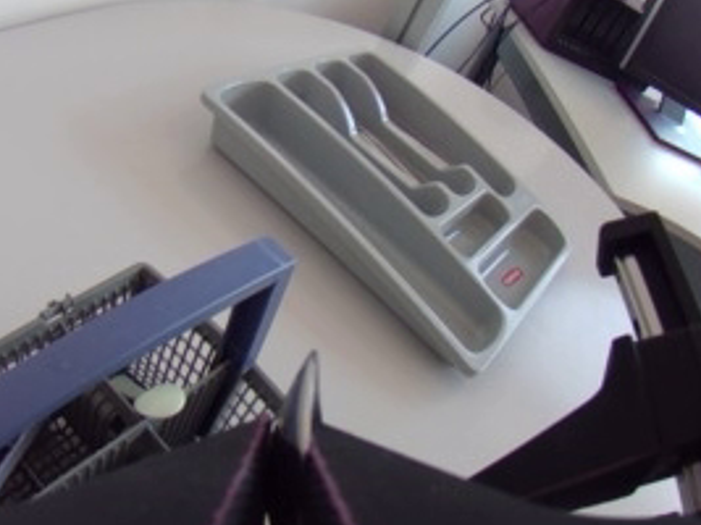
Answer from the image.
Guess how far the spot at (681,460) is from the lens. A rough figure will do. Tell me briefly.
Its depth is about 126 millimetres.
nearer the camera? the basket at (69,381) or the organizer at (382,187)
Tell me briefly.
Looks like the basket.
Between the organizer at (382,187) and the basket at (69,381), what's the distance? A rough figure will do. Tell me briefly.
Close to 438 millimetres.
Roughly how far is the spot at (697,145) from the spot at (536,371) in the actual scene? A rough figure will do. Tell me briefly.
It's about 1100 millimetres.
